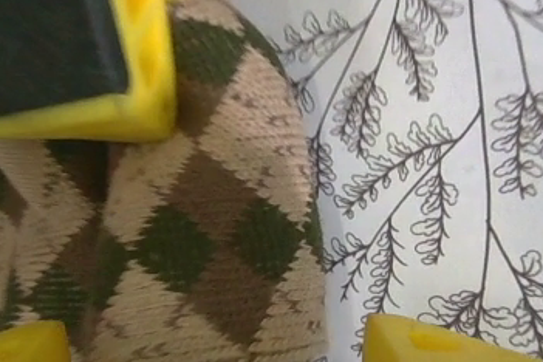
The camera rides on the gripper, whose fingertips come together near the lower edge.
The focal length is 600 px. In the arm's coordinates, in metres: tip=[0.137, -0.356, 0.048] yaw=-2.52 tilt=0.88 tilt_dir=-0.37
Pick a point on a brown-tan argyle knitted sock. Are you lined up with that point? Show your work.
Brown-tan argyle knitted sock: at (172, 249)
Where the gripper would land if lowered vertically: (215, 347)
Error right in the picture ≈ -0.008 m
Error up in the picture ≈ 0.015 m
Picture right, in the arm's axes = (cos(yaw), sin(yaw)) = (cos(-2.52), sin(-2.52)) = (-0.813, -0.582)
Picture up, in the arm's axes = (-sin(yaw), cos(yaw)) = (0.582, -0.813)
Move = error right × picture right + error up × picture up = -0.008 × (-0.813, -0.582) + 0.015 × (0.582, -0.813) = (0.015, -0.008) m
New position = tip + move = (0.137, -0.356) + (0.015, -0.008) = (0.152, -0.364) m
Distance to move = √(0.015² + (-0.008)²) = 0.017 m
Lined up (within 0.02 m)? 0.017 < 0.02, so yes
